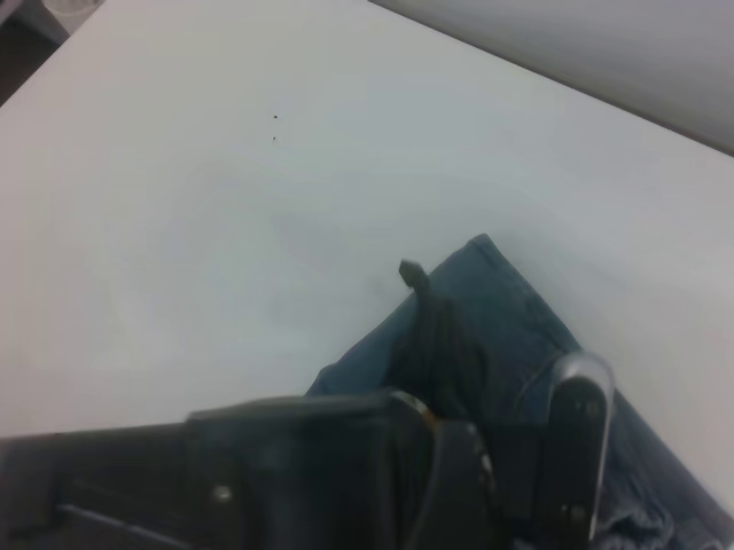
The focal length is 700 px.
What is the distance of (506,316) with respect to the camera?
1.606 ft

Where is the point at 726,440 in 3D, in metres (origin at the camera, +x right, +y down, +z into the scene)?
(0.223, 0.098, 0.430)

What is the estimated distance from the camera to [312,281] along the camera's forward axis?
58.3 centimetres

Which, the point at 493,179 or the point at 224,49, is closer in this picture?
the point at 493,179

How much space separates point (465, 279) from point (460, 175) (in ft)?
0.351

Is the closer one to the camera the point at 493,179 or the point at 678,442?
the point at 678,442

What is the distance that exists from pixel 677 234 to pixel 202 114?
46.8 cm

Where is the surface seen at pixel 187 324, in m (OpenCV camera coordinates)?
(-0.152, 0.038, 0.612)

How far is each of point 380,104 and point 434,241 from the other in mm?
158

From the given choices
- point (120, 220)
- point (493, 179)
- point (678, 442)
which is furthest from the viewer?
point (120, 220)

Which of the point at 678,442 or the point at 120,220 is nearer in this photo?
the point at 678,442

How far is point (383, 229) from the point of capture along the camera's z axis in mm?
581

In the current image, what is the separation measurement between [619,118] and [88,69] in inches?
23.78

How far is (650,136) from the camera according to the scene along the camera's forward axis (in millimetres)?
531

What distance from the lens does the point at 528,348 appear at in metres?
0.474

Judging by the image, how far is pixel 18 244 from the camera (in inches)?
29.05

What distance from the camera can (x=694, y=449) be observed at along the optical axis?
0.434 meters

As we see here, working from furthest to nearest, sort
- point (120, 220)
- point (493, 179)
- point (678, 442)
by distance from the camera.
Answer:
1. point (120, 220)
2. point (493, 179)
3. point (678, 442)

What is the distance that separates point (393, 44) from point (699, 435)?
43.4 centimetres

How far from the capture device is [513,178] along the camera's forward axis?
558 millimetres

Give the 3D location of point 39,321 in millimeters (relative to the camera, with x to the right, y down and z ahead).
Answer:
(-310, 39, 679)

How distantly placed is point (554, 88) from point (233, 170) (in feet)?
0.988

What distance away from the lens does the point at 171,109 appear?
0.741 m
